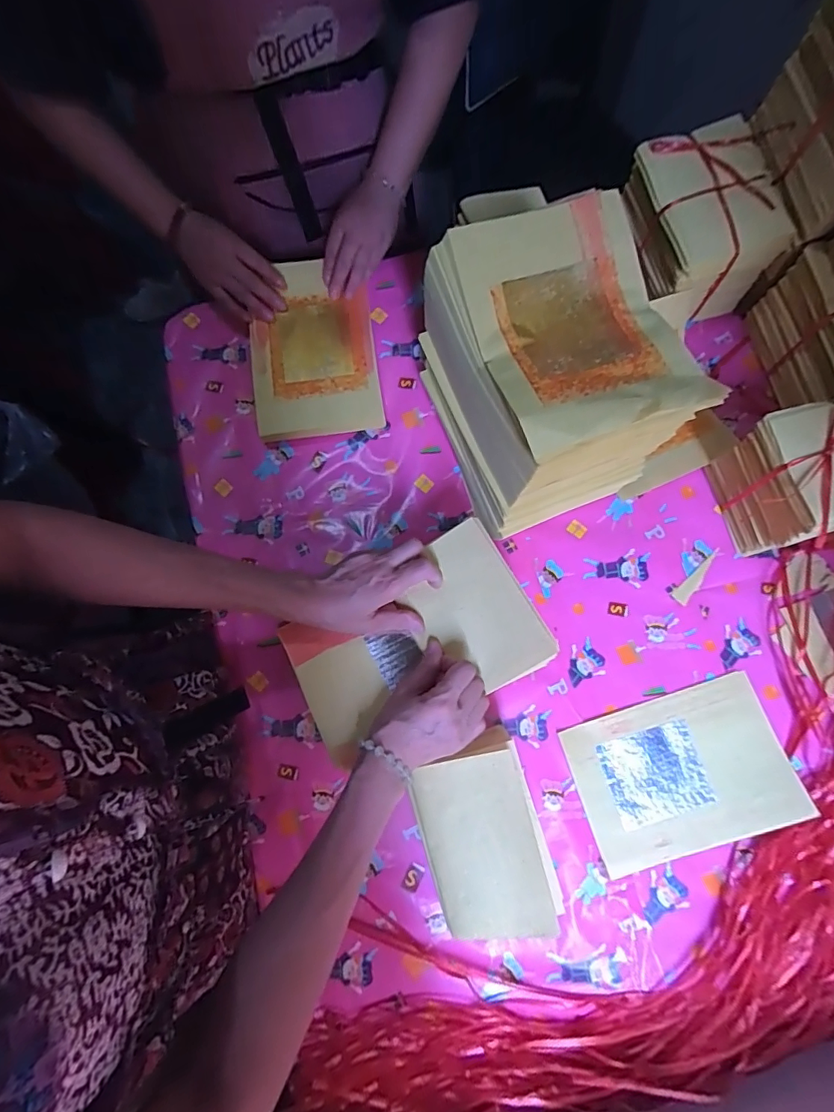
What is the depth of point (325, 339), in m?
0.628
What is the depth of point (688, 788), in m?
0.543
